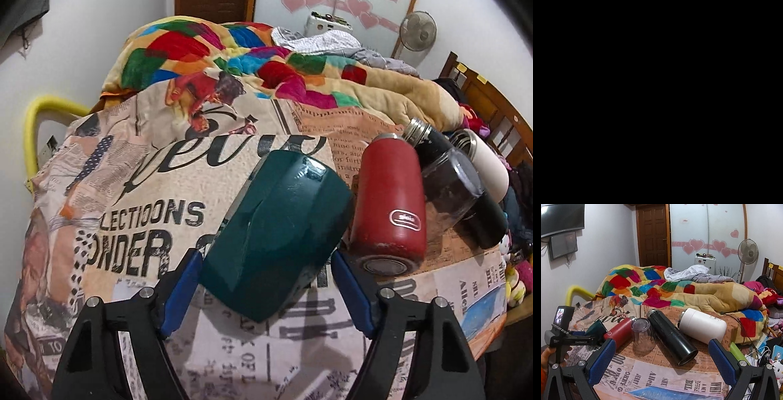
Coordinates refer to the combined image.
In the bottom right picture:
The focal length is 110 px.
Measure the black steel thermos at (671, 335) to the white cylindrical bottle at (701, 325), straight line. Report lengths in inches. 3.4 inches
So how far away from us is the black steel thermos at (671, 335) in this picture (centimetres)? 27.2 centimetres
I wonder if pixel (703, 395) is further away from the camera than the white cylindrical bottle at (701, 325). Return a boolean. false
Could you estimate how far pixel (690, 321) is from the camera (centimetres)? 29.6 centimetres
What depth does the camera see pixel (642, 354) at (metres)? 0.291 metres
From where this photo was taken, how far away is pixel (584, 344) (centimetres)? 21.9 centimetres
